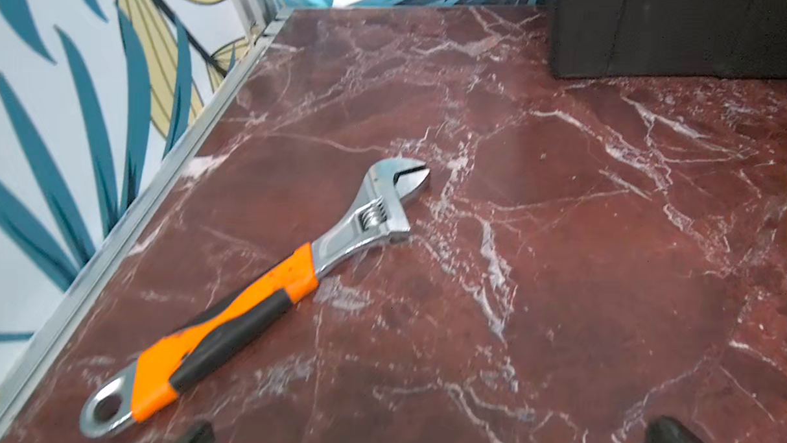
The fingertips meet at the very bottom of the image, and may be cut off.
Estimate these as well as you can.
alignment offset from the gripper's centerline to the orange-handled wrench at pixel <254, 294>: 9.1 centimeters left, 5.8 centimeters down
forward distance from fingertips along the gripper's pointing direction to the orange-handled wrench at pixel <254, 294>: 11.5 centimeters
